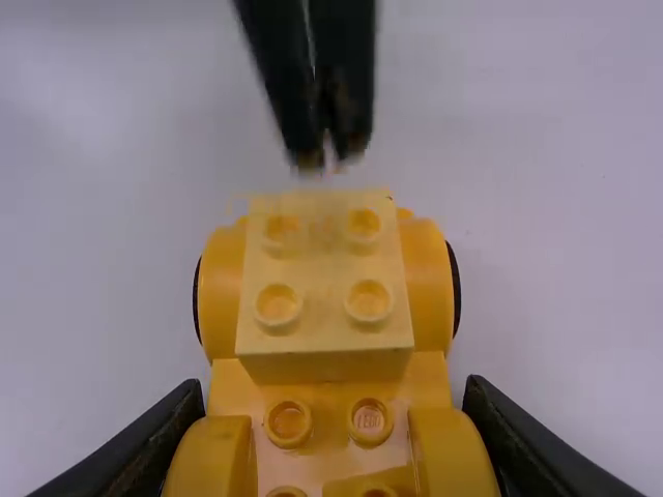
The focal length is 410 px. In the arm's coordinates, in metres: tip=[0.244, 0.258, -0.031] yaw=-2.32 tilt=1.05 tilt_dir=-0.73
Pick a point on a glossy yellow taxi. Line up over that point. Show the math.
Glossy yellow taxi: pixel (323, 415)
Going straight down, the gripper lands at: (335, 402)
Gap right in the picture ≈ -0.002 m
Gap up in the picture ≈ -0.006 m
Picture right, in the arm's axes = (cos(yaw), sin(yaw)) = (cos(-2.32), sin(-2.32)) = (-0.681, -0.732)
Picture up, in the arm's axes = (-sin(yaw), cos(yaw)) = (0.732, -0.681)
Move = gap right × picture right + gap up × picture up = -0.002 × (-0.681, -0.732) + (-0.006) × (0.732, -0.681) = (-0.003, 0.006) m
New position = tip + move = (0.244, 0.258) + (-0.003, 0.006) = (0.241, 0.264) m
Distance to move = √((-0.003)² + 0.006²) = 0.007 m
Already lined up (within 0.02 m)? 0.007 < 0.02, so yes
